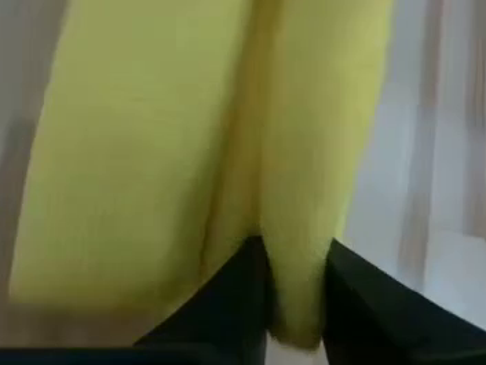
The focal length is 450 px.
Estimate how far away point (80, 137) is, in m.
0.096
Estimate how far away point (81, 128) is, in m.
0.096
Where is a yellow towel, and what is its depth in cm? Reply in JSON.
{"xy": [209, 101], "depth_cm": 10.7}
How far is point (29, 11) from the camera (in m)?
0.096
